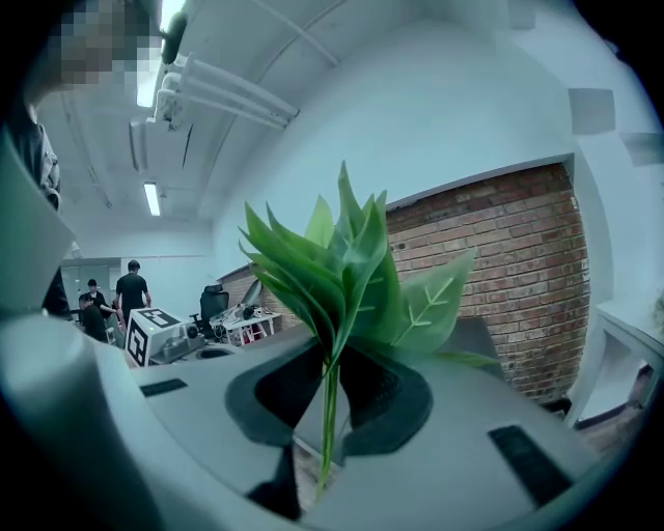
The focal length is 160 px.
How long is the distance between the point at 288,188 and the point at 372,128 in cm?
86.7

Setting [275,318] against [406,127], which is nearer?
[406,127]

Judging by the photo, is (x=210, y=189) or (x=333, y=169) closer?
(x=333, y=169)

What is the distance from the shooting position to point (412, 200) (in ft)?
2.541

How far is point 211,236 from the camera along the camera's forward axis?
368.3 cm

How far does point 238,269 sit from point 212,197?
1.930 metres

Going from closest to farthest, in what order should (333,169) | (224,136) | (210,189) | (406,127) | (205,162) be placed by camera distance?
(406,127), (333,169), (224,136), (205,162), (210,189)

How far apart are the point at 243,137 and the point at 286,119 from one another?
0.812 metres

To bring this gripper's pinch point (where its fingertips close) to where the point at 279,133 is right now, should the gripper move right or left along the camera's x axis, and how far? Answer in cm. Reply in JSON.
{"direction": "left", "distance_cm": 59.8}

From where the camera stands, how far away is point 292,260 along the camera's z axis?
86mm

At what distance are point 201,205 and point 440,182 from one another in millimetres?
4357

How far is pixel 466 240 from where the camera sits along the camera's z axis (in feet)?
2.138

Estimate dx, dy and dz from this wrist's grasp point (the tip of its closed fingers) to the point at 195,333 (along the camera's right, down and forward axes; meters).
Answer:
(-0.206, 0.060, 0.080)

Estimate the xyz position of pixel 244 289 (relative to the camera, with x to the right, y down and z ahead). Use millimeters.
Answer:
(-1508, 494, 2481)

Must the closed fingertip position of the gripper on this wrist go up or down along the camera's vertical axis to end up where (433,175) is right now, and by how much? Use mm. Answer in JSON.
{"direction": "up", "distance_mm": 470}

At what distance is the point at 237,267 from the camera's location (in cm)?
231.0

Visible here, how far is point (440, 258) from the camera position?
74.1 cm

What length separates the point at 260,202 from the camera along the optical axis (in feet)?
5.582

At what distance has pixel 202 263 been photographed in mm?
3446

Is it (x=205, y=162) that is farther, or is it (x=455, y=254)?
(x=205, y=162)

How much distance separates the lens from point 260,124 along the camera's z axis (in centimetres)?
155.5

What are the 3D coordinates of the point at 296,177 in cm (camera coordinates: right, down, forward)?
(-31.3, -74.1, 127.3)

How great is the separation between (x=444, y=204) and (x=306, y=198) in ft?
3.161

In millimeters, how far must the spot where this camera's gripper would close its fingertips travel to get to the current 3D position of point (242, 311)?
1887

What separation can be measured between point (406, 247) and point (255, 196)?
185.0cm

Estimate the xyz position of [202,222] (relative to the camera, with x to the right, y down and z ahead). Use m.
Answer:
(-3.547, -1.075, 3.535)

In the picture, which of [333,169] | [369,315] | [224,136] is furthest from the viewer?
[224,136]
